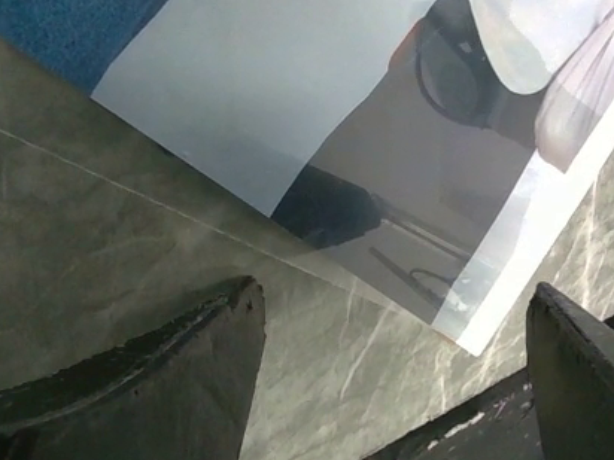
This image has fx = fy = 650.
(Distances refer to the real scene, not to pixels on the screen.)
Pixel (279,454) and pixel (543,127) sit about 118 mm from each other.
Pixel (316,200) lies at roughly 144 mm from the camera.
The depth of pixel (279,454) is 184 mm.
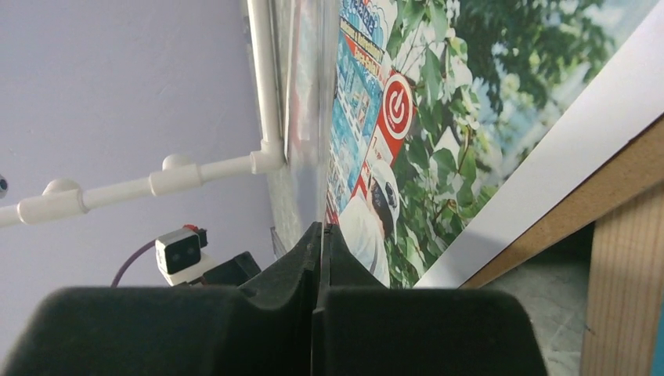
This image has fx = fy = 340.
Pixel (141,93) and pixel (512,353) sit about 776 mm from each other.
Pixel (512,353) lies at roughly 30 mm from the camera.
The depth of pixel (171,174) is 458 mm.
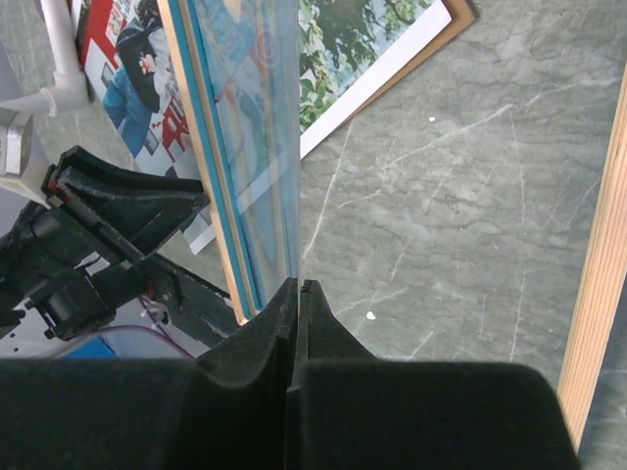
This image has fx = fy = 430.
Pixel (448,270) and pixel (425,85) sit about 126 mm from each other.
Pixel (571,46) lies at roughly 197 mm from the camera.
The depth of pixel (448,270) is 297 mm.
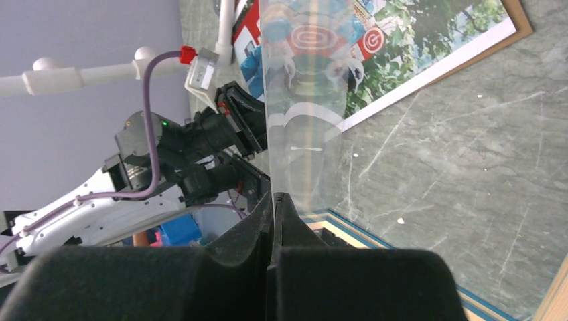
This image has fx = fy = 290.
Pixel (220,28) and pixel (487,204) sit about 513 mm from each other.
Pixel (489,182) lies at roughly 289 mm from the camera.
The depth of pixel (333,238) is 498 mm.
